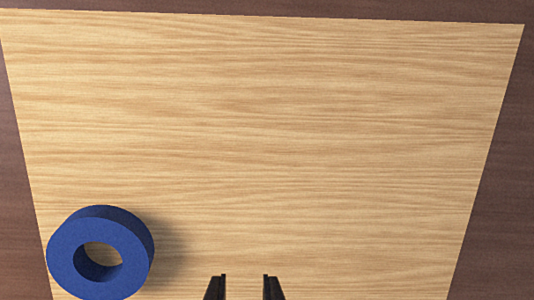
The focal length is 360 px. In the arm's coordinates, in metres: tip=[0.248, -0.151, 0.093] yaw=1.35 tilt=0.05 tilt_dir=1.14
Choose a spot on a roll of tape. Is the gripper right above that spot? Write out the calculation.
Roll of tape: at (92, 273)
Spot straight below the gripper: (237, 172)
Error right in the image ≈ -0.099 m
Error up in the image ≈ -0.068 m
Image right, in the arm's axes = (cos(yaw), sin(yaw)) = (cos(1.35), sin(1.35)) = (0.219, 0.976)
Image up, in the arm's axes = (-sin(yaw), cos(yaw)) = (-0.976, 0.219)
Move = error right × image right + error up × image up = -0.099 × (0.219, 0.976) + (-0.068) × (-0.976, 0.219) = (0.045, -0.112) m
Target = tip + move = (0.248, -0.151) + (0.045, -0.112) = (0.293, -0.263) m
Distance to move = √(0.045² + (-0.112)²) = 0.121 m
Lined up (within 0.02 m)? 0.121 ≥ 0.02, so no
